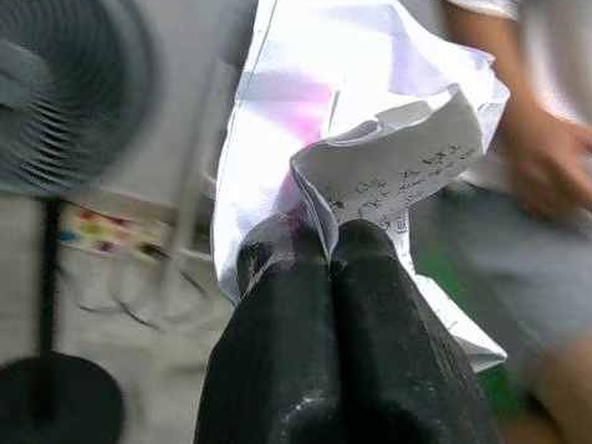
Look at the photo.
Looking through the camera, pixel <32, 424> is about 0.85m away.
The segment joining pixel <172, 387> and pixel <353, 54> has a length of 1.00m.
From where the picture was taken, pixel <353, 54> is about 0.11m away.
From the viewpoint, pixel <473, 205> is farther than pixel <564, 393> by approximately 0.16m.
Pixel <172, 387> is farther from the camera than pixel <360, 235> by 0.92m.
